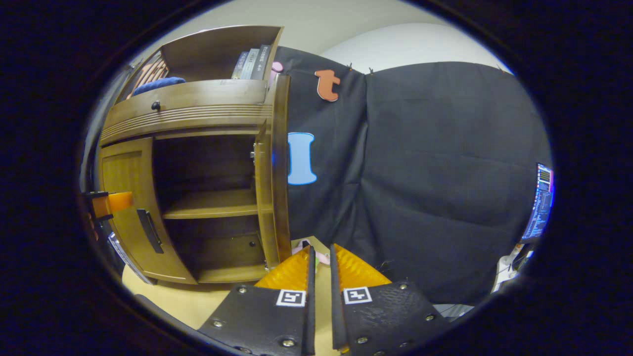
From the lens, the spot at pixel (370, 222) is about 101.2cm away.
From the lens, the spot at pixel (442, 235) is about 60.3cm away.
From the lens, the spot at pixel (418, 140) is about 72.7cm away.
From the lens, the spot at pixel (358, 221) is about 107.8cm away.
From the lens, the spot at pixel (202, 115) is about 23.4cm away.
